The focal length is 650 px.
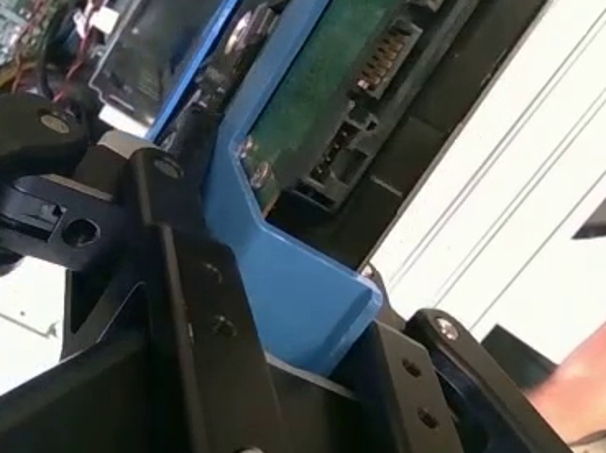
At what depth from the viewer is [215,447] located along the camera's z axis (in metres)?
0.07

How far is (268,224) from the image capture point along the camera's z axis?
0.12 m

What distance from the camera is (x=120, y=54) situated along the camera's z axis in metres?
0.26

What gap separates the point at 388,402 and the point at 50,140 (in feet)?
0.22

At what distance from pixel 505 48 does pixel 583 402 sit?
2.475ft

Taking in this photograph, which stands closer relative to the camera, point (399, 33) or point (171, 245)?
point (171, 245)

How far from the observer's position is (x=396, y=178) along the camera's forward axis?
12.5 cm

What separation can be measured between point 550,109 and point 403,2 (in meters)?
0.42

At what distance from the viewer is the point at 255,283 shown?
0.12m

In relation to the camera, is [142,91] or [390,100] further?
[142,91]

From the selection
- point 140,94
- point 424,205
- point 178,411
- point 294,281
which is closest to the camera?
point 178,411

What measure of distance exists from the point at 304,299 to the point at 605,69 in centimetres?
46.0

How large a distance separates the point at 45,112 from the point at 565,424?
80.2 centimetres

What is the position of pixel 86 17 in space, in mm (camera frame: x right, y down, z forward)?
(-112, -108, 320)

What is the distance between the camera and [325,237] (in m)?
0.13

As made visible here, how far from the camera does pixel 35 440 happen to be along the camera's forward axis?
0.06 meters

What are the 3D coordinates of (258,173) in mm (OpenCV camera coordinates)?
(-9, -11, 132)

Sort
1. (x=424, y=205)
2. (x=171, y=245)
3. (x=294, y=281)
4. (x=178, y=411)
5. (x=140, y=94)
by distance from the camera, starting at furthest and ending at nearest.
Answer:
(x=424, y=205) → (x=140, y=94) → (x=294, y=281) → (x=171, y=245) → (x=178, y=411)

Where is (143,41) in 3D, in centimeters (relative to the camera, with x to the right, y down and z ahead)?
(-6.8, -7.9, 26.8)

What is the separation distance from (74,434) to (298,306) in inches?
2.18

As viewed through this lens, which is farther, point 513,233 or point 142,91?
point 513,233

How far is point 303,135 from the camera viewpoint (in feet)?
0.41

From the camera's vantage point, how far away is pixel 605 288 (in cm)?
74.2
